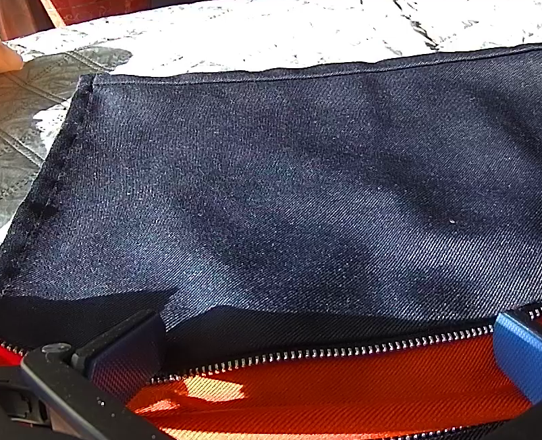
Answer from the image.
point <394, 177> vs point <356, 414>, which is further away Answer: point <394, 177>
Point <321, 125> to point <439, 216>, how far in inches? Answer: 3.5
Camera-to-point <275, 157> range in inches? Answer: 9.2
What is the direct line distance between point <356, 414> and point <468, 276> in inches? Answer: 2.6
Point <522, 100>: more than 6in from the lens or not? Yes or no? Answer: Yes.
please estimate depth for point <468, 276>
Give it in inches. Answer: 6.2
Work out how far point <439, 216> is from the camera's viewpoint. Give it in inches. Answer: 7.3
